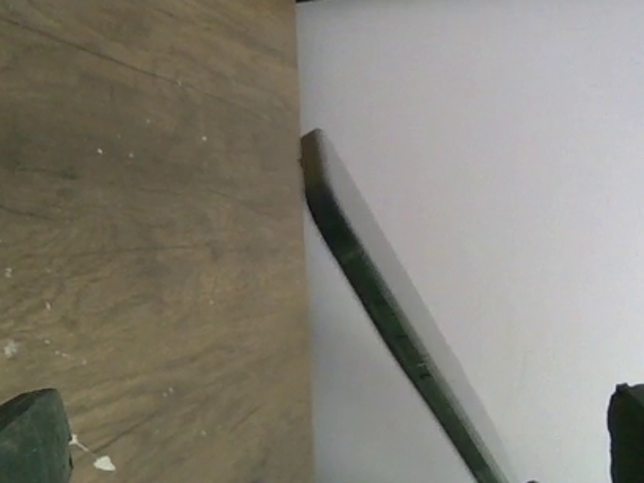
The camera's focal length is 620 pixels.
Question: Now determine: pixel x=41, y=258 or pixel x=422, y=222, which is farther from the camera?
Answer: pixel x=422, y=222

Question: How far do you reckon pixel x=350, y=202 is from pixel x=260, y=65? I need it in inches. Number only.
Answer: 19.6

Question: Less than 20 inches between the lens and pixel x=562, y=255? True or false?
Answer: false

